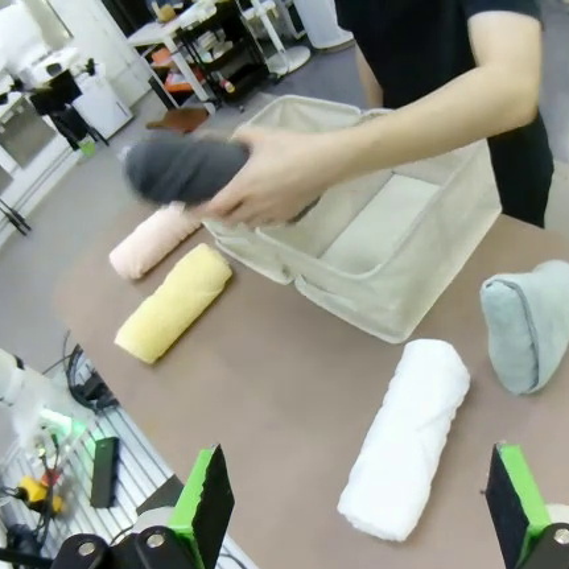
Input: A hand reaching in from which edge of the photo is more likely to knock the white roll at <384, 495>, right or left?
(A) left
(B) right
Output: B
Input: If the items were listed from top to bottom as they appear in the image, would the white roll at <384, 495> come before the pink roll at <168, 227>?
(A) yes
(B) no
Output: B
Input: Which way would a fan aimed from the pink roll at <168, 227> at the white roll at <384, 495> push the air, right or left as seen by the camera?
(A) left
(B) right
Output: B
Input: Which direction should the pink roll at <168, 227> be pushed, toward the camera or away from the camera, so it ends up the same distance from the lens as the white roll at <384, 495>?
(A) away from the camera
(B) toward the camera
Output: B
Input: Suppose a laser rangefinder on the camera measures both. Which reflection returns sooner, the pink roll at <168, 227> or the white roll at <384, 495>?
(A) the pink roll
(B) the white roll
Output: B
Input: Moving sideways at a steady speed, the yellow roll at <192, 287> would exit the picture slowest by heading which way, right or left?
(A) left
(B) right
Output: B
